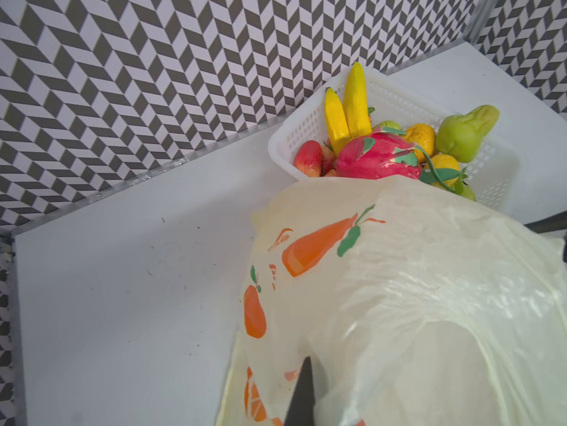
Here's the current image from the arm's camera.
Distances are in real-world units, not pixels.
range point (529,276) to point (219,228): 44.3 cm.
additional distance point (124,287) beyond point (497,116): 9.3 cm.
point (76,158) depth value: 49.4 cm.
point (529,276) camera range: 7.3 cm.
Euclidean distance point (76,158) to point (538,82): 105.4 cm.
